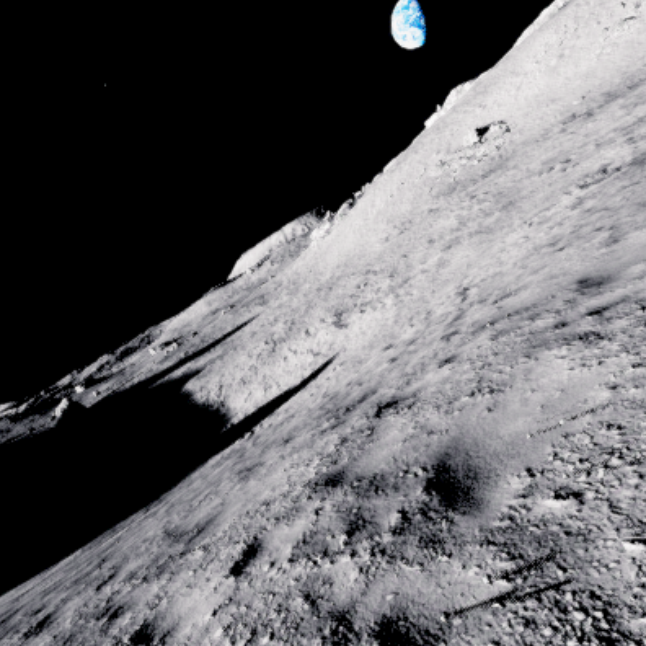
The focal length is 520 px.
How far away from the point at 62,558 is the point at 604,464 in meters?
22.8

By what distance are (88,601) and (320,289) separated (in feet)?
168

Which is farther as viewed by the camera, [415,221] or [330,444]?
[415,221]

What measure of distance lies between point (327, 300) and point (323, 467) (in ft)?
136

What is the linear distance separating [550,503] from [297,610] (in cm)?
156

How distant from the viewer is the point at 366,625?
2.74m

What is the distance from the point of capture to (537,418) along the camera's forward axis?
3.99 meters

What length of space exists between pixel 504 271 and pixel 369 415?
9.31 m

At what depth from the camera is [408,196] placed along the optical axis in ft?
206

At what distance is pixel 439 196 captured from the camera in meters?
54.3

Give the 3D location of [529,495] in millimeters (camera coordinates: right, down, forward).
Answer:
(1102, 942, 3124)

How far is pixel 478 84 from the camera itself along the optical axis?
71750 mm

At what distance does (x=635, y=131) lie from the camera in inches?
925

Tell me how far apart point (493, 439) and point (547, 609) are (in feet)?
6.11

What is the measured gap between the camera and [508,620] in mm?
2306

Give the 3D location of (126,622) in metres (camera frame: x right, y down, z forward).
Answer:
(-1.90, 2.87, 4.87)

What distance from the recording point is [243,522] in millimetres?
5846

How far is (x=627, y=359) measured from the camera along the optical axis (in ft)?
13.3

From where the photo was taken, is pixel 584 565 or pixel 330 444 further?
pixel 330 444

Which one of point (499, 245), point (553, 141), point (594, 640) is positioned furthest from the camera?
point (553, 141)

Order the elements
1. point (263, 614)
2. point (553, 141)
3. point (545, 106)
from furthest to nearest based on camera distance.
point (545, 106), point (553, 141), point (263, 614)

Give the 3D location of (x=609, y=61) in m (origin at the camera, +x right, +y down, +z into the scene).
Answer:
(23.42, -22.01, 47.30)

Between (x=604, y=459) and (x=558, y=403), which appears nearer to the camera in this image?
(x=604, y=459)
